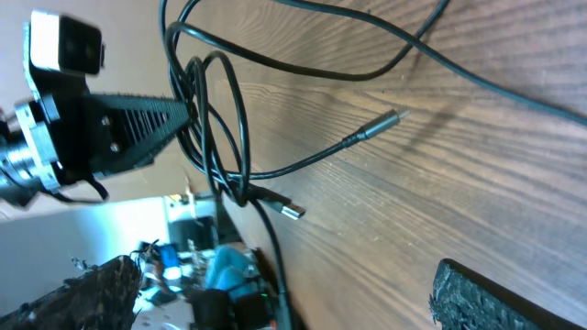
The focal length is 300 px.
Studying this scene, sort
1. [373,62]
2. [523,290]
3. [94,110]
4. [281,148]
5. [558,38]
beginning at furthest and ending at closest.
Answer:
[281,148] > [373,62] > [94,110] > [523,290] > [558,38]

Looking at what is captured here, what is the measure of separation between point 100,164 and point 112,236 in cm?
294.7

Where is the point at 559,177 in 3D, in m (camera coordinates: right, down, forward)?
(0.129, 0.007, 0.142)

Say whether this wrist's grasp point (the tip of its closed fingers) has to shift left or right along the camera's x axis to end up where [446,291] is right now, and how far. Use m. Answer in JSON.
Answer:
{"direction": "right", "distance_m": 0.047}

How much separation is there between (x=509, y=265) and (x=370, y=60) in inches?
7.07

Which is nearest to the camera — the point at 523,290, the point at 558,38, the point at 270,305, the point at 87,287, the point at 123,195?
the point at 87,287

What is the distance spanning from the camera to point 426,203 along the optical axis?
0.22 m

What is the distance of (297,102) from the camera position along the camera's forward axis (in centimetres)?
39.8

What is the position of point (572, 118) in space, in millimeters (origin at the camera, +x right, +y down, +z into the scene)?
(129, -20, 135)

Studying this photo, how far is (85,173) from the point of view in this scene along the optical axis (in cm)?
22.6

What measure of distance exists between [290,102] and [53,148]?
0.28m

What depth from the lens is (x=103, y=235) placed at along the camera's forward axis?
2.66 m

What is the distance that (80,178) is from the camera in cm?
22.1

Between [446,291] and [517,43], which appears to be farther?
[517,43]

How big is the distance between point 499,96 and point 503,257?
0.302 feet

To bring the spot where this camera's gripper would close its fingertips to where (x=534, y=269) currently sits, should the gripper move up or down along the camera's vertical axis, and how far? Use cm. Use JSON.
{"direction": "down", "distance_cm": 2.2}

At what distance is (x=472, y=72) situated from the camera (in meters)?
0.17

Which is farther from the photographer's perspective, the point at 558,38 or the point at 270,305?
the point at 270,305

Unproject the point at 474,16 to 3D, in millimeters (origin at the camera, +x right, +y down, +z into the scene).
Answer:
(105, -84, 169)

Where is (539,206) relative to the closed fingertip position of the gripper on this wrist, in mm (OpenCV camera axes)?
(128, -12, 57)

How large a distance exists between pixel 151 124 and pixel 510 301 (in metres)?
0.23

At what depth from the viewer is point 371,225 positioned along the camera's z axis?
0.28 meters

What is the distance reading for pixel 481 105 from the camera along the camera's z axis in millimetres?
173

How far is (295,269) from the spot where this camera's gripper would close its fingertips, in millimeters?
416

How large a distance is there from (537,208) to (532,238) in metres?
0.02

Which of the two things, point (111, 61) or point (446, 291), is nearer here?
point (446, 291)

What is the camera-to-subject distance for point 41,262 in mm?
2593
